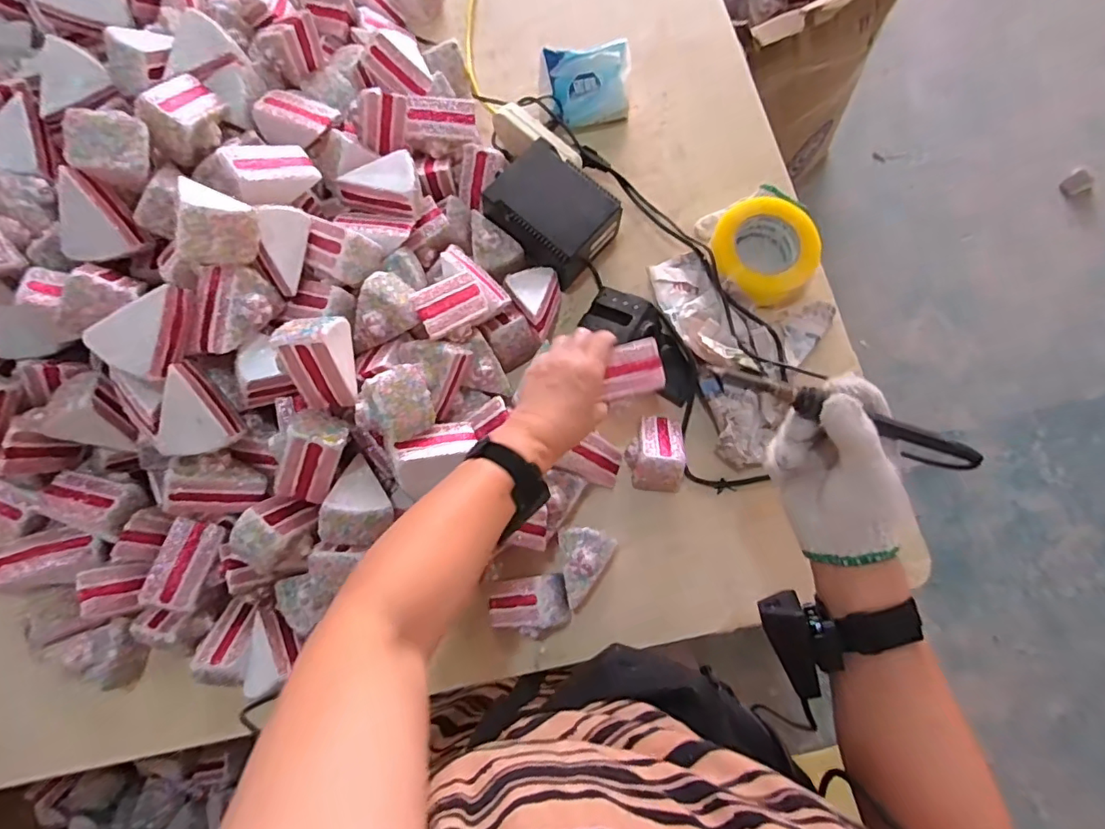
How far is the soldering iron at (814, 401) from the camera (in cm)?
38.9
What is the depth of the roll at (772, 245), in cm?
69.2
